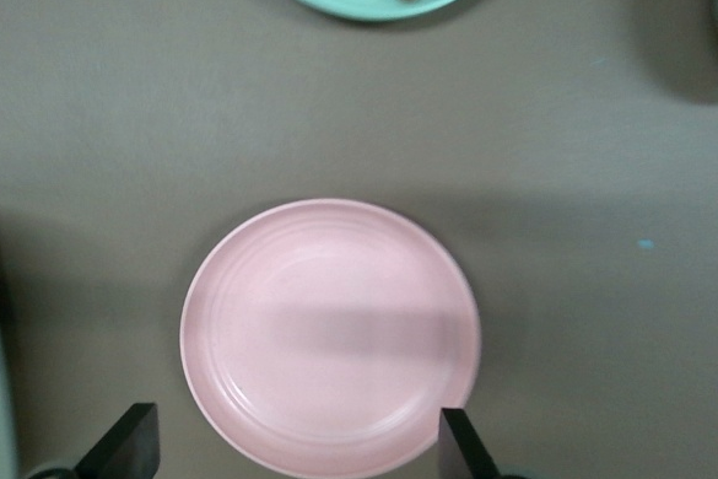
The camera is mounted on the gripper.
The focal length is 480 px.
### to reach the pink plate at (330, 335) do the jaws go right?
yes

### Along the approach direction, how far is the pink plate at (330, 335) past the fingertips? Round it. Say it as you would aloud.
seventeen centimetres

